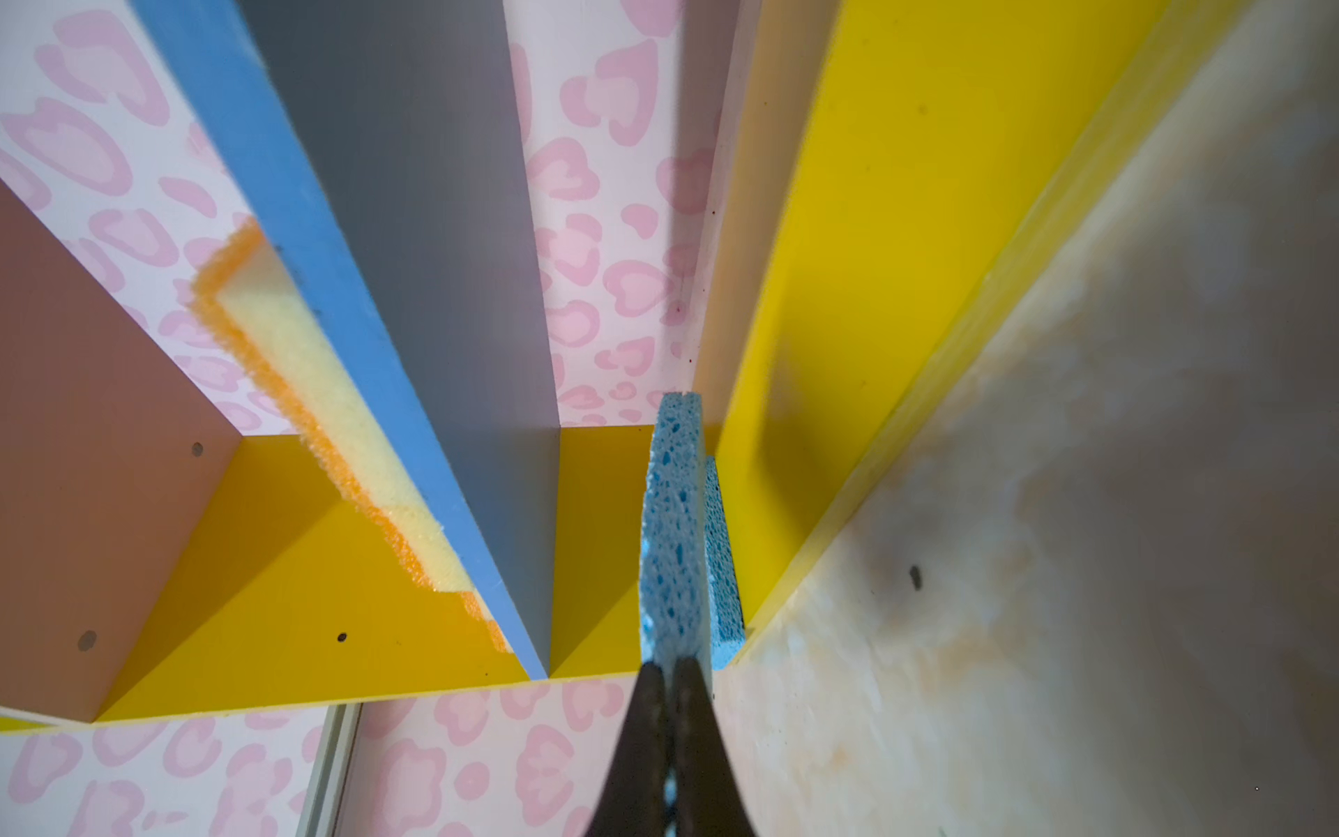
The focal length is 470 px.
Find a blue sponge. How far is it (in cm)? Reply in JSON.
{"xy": [671, 585], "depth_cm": 10.3}
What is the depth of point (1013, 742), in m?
0.11
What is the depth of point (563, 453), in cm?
41.5
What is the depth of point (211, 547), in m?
0.34
